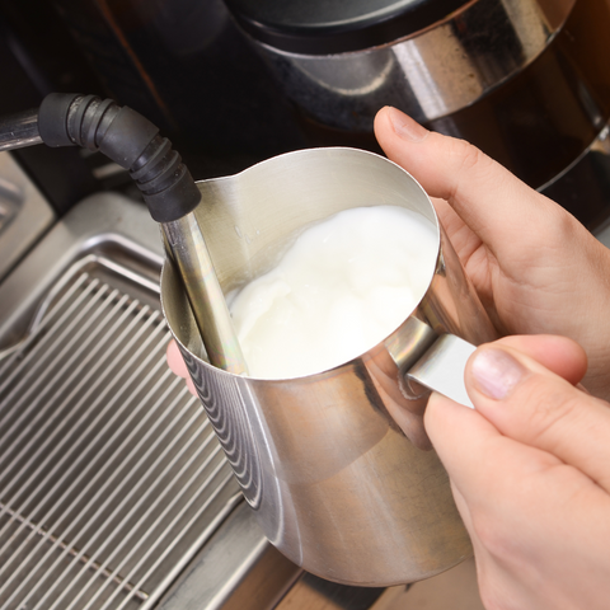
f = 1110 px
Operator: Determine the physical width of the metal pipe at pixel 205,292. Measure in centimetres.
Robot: The metal pipe at pixel 205,292 has a width of 1.0 centimetres.
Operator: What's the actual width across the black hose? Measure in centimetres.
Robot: The physical width of the black hose comes out to 1.5 centimetres.
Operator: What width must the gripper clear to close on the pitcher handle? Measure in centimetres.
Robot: A gripper closing on the pitcher handle needs an opening of about 1.7 centimetres.
